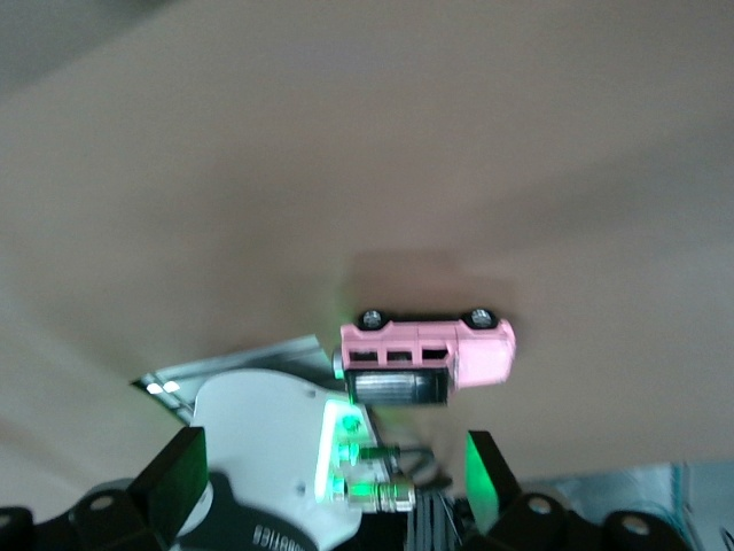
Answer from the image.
The distance from the fingertips to the little car near (393, 358) is 15.3 centimeters.
